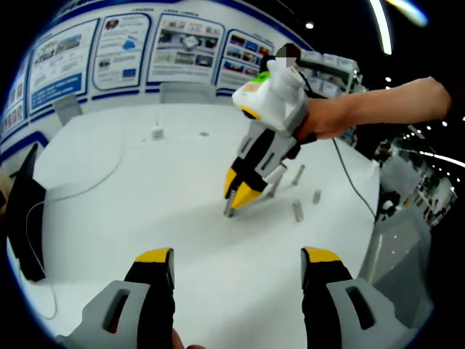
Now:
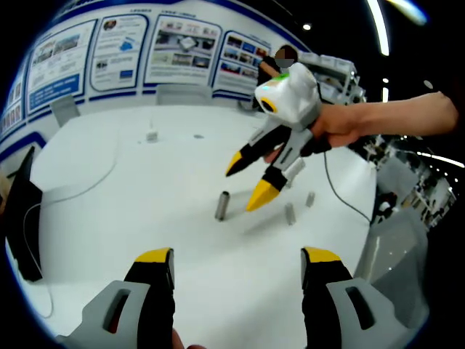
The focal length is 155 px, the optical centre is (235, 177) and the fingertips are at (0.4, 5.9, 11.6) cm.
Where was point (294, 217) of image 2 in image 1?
[302, 214]
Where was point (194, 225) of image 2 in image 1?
[196, 223]
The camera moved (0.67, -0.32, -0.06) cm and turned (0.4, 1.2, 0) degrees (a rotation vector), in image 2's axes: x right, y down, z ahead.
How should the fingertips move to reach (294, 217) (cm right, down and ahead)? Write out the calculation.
In image 1: (302, 214)
Lens distortion: small
Corrected for the turn = (302, 214) rotated by (-0.4, -1.2, 0) degrees = (298, 215)
Parallax in x = 298 − 294 = 4 px, too small to triangulate
Estimated depth ≈ 29.3 cm
Right of the camera ≈ 12.3 cm
Down from the camera ≈ 8.2 cm
Offset = (right, down, depth) − fingertips = (12.3, 8.2, 29.3) − (0.4, 5.9, 11.6) = (11.9, 2.3, 17.7) cm
Would closing now pinch that exact spot? no
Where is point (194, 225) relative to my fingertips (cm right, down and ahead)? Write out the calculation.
In image 1: (196, 223)
Lens distortion: small
Corrected for the turn = (196, 223) rotated by (-0.4, -1.2, 0) degrees = (192, 224)
Parallax in x = 192 − 194 = -2 px, too small to triangulate
Estimated depth ≈ 23.5 cm
Right of the camera ≈ -6.5 cm
Down from the camera ≈ 7.6 cm
Offset = (right, down, depth) − fingertips = (-6.5, 7.6, 23.5) − (0.4, 5.9, 11.6) = (-6.9, 1.7, 11.9) cm
Would closing now pinch that exact spot? no
